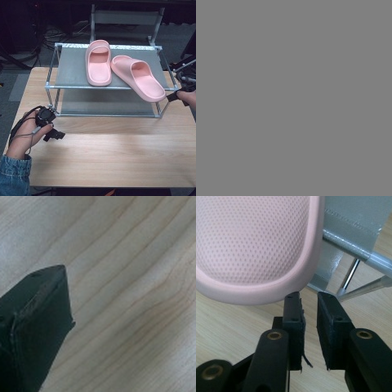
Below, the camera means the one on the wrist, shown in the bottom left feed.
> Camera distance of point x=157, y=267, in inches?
Roughly 5.7 in from the viewpoint.
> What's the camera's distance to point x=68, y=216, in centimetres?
15.0 cm from the camera.
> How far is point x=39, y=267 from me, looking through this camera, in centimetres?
Estimated at 15.0 cm.
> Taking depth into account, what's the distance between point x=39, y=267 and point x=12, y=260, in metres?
About 0.013 m.
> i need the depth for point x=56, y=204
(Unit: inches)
Roughly 5.9 in.
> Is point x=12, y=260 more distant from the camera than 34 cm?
No.
